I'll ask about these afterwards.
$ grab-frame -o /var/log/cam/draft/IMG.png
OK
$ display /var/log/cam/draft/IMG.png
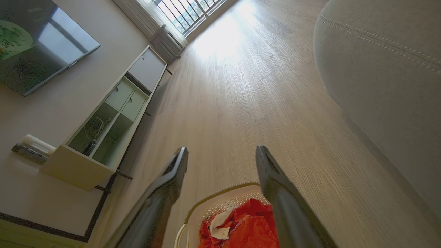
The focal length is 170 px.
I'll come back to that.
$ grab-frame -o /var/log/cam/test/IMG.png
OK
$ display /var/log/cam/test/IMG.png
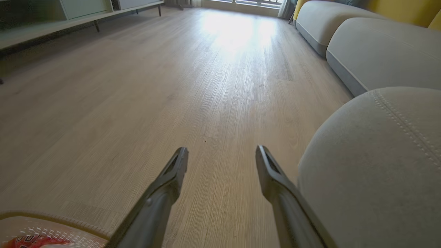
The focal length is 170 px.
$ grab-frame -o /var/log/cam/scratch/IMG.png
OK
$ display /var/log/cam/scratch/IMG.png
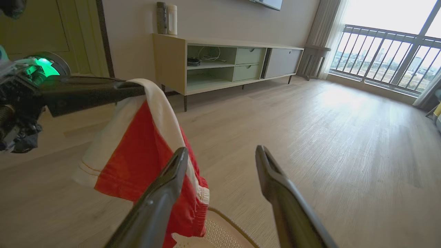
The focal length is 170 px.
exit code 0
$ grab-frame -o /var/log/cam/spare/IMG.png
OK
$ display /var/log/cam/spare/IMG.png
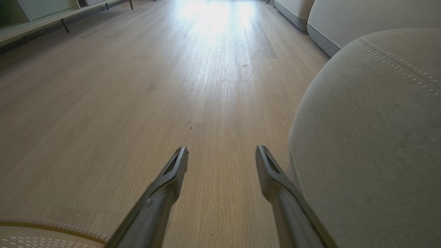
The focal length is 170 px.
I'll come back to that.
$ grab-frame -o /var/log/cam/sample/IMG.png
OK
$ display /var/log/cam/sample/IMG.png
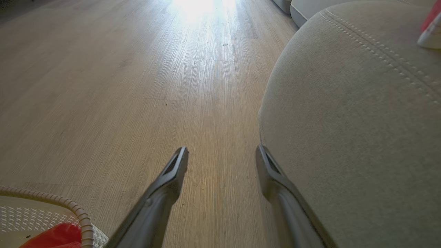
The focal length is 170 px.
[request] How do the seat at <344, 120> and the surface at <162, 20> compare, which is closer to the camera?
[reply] the seat at <344, 120>
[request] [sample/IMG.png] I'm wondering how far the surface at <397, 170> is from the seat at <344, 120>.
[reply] 54 mm
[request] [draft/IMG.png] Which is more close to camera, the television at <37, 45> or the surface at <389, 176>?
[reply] the surface at <389, 176>
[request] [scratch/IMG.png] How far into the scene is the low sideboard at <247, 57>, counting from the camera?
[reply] 1618 mm
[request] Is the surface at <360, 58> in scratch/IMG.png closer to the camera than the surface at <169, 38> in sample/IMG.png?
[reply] no
